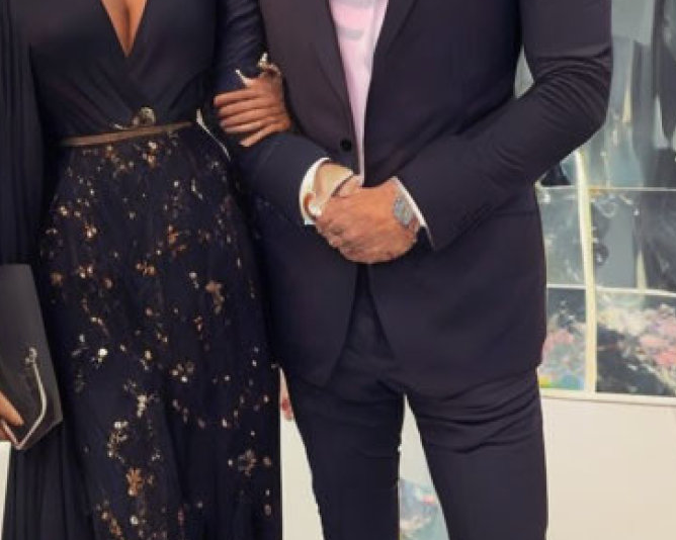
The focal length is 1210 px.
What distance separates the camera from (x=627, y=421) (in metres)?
3.45

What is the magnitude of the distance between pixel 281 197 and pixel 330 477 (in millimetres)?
439

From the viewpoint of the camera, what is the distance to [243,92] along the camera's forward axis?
1.51m

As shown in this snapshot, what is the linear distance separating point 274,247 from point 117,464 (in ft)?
1.15

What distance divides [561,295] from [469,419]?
238 centimetres

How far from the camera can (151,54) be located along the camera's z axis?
1.51 meters

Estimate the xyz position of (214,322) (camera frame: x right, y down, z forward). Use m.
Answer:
(-0.16, 0.07, 1.58)

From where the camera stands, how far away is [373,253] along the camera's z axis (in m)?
1.48

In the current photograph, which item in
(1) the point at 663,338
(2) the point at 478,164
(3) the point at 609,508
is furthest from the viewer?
(1) the point at 663,338

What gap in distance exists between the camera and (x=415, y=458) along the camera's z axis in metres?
3.14

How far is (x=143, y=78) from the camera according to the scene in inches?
59.7

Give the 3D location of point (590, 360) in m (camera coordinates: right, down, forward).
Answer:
(0.77, 0.27, 3.74)

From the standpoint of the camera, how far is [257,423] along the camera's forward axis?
1.66 meters

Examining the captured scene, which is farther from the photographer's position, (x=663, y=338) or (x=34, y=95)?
(x=663, y=338)

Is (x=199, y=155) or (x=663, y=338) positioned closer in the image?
(x=199, y=155)

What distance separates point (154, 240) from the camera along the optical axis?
153 cm

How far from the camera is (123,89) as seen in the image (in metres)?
1.51

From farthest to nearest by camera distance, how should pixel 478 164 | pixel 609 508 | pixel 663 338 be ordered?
1. pixel 663 338
2. pixel 609 508
3. pixel 478 164

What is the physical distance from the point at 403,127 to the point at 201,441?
498 millimetres

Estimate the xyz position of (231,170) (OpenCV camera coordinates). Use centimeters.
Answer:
(-14, -13, 162)

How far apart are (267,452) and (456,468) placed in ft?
0.86

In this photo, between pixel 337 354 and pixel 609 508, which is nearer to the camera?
pixel 337 354

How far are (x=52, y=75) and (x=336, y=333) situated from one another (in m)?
0.49
